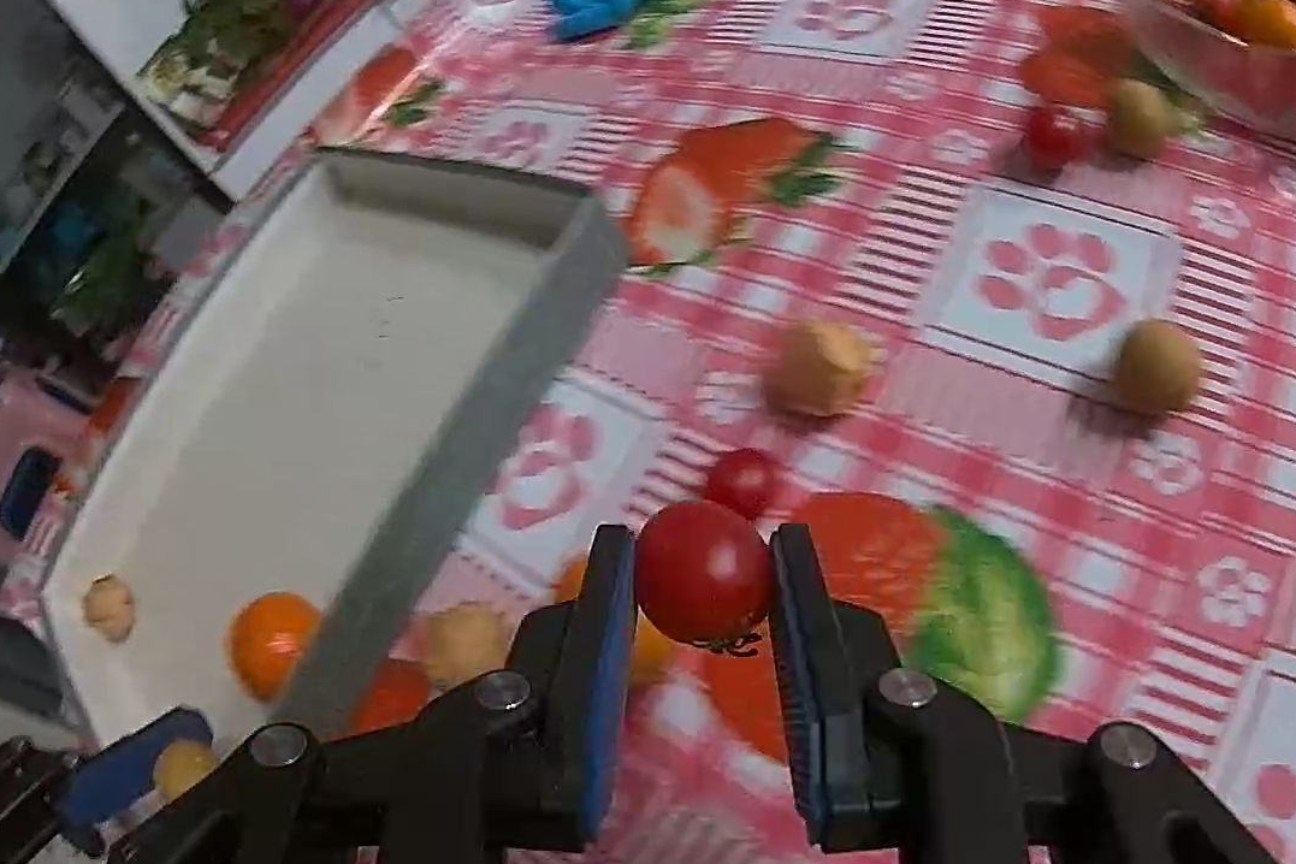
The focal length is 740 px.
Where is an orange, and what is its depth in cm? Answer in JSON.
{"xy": [271, 631], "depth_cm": 19.6}
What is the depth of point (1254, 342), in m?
0.173
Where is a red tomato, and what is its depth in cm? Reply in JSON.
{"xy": [705, 570], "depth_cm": 11.0}
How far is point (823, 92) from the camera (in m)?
0.287
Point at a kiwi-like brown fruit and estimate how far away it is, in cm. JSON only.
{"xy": [1160, 364], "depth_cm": 16.2}
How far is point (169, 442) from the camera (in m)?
0.310
